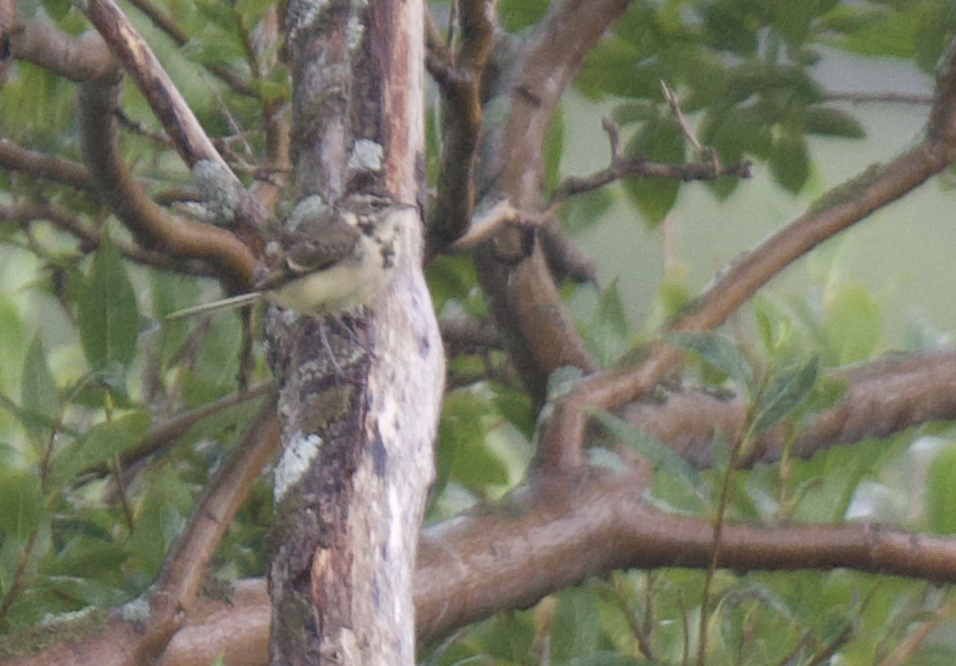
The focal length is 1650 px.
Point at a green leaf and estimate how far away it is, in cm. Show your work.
Pixel: (109, 312)
Edge pixels: (107, 236), (110, 370)
Span in pixels = √((110 - 107)² + (370 - 236)²) = 134 px
Actual span ≈ 8.4 cm
Depth = focal length · actual span / span in pixels = 1650 · 8.4 / 134 = 103.4 cm
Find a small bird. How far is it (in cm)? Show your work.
Pixel: (327, 257)
Edge pixels: (166, 319), (407, 207)
Span in pixels = √((407 - 166)² + (319 - 207)²) = 266 px
Actual span ≈ 15.1 cm
Depth = focal length · actual span / span in pixels = 1650 · 15.1 / 266 = 93.7 cm
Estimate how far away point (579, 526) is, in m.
1.052
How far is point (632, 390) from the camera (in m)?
1.167
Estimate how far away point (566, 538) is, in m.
1.046
